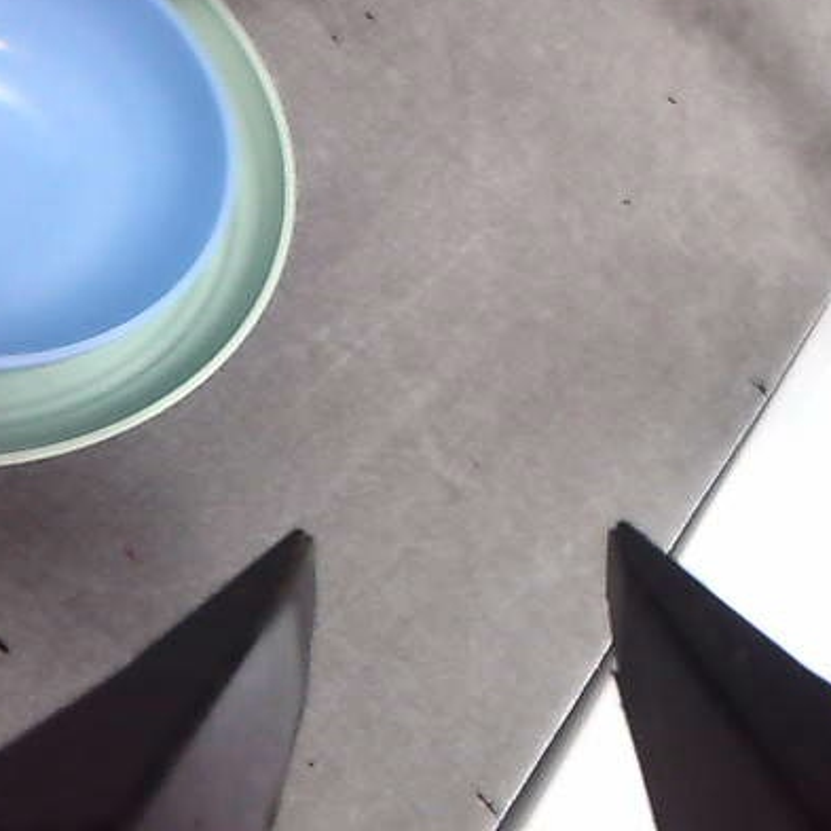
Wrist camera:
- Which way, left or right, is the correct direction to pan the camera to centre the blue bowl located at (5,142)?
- left
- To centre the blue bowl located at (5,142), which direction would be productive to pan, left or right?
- left
